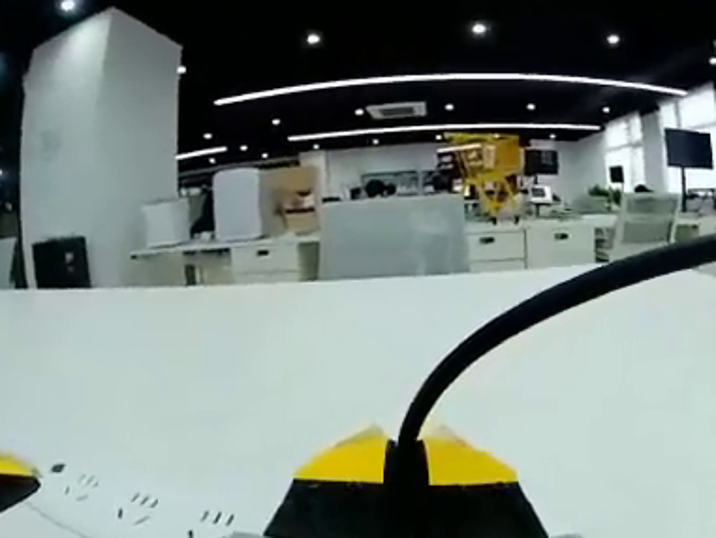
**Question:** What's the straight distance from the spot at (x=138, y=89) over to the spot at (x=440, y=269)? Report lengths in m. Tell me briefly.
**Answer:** The distance from the spot at (x=138, y=89) to the spot at (x=440, y=269) is 2.724 m.

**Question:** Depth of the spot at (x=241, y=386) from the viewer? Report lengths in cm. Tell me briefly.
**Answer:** The spot at (x=241, y=386) sits 32.7 cm from the camera.

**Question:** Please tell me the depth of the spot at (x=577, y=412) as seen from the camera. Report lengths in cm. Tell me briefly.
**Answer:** Seen from the camera, the spot at (x=577, y=412) lies at a depth of 22.5 cm.

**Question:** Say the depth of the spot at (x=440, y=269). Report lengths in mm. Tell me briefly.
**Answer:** From the viewpoint of this photo, the spot at (x=440, y=269) is 1188 mm away.

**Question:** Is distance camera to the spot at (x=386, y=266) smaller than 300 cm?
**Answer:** yes

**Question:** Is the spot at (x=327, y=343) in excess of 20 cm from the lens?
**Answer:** yes

